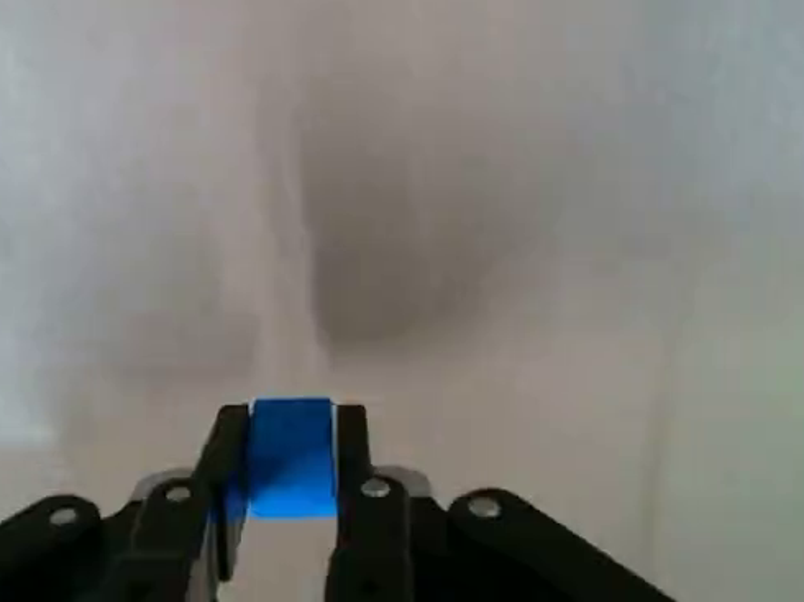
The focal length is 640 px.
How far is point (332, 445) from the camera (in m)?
0.14
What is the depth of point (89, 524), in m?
0.11
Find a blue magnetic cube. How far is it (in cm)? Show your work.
Position in the image: (292, 466)
Edges: (288, 399), (288, 519)
Size in pixels = 519 − 399 = 120 px
Real size ≈ 2.5 cm
Distance from the camera = focal length × real size / size in pixels = 640 × 2.5 / 120 = 13.3 cm
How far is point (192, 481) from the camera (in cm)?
11.3
